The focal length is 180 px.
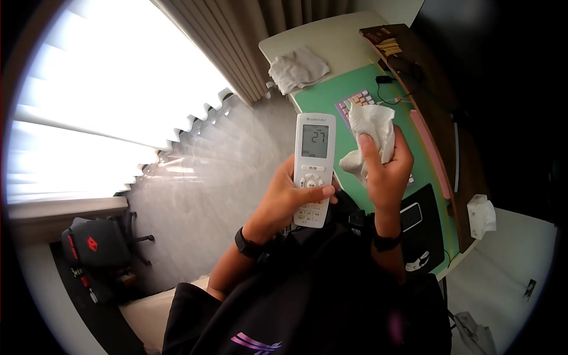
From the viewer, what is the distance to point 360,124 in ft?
0.673

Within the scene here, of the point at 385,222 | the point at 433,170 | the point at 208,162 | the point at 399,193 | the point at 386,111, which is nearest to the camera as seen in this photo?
the point at 386,111

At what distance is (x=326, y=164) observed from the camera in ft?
0.779

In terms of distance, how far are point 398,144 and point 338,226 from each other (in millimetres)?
217

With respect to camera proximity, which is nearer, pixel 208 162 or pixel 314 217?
pixel 314 217

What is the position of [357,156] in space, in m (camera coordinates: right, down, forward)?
(0.103, -0.037, 0.244)

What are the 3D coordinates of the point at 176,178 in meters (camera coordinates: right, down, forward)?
(-1.076, -0.037, 1.584)

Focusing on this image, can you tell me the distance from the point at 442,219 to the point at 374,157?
2.302 feet

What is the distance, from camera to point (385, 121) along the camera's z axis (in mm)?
192

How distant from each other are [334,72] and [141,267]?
2.544 metres

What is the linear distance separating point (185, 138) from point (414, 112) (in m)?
1.857

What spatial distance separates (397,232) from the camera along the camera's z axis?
242 millimetres

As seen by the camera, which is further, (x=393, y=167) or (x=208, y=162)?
(x=208, y=162)

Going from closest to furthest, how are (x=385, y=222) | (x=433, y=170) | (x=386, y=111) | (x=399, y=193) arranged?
(x=386, y=111) → (x=399, y=193) → (x=385, y=222) → (x=433, y=170)

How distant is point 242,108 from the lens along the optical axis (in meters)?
1.579

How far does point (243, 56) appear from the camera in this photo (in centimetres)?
84.2

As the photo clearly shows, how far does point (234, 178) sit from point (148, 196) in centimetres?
110.7

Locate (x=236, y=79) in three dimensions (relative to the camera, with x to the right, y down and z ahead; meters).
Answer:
(-0.307, -0.645, 0.987)

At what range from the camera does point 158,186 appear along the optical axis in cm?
161.3

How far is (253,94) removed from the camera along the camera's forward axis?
4.109 feet

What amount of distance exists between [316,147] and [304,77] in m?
0.516

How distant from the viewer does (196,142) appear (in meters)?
1.574
